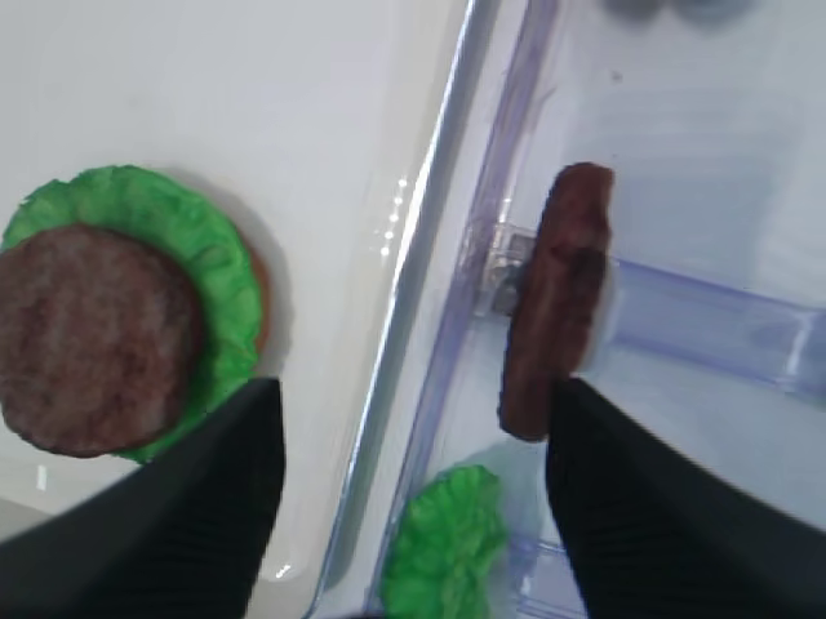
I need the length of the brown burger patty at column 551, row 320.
approximately 8.6 centimeters
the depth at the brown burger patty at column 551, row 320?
approximately 16.7 centimeters
